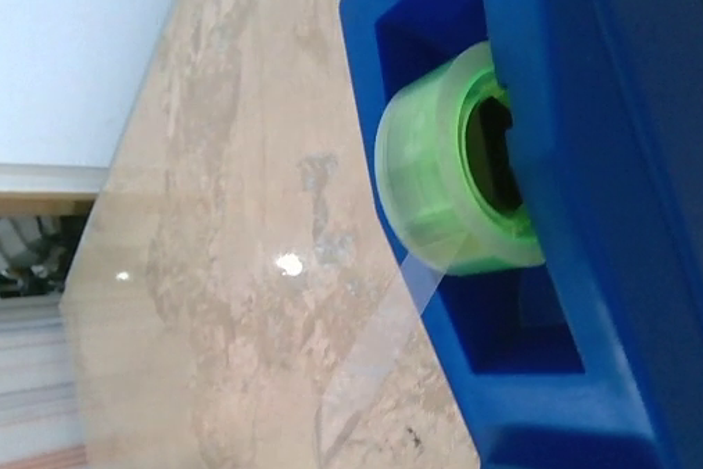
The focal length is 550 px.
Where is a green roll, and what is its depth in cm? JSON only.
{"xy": [445, 182], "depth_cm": 10.2}
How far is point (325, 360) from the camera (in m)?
0.28
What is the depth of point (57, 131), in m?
0.62
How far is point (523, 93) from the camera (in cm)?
9.8
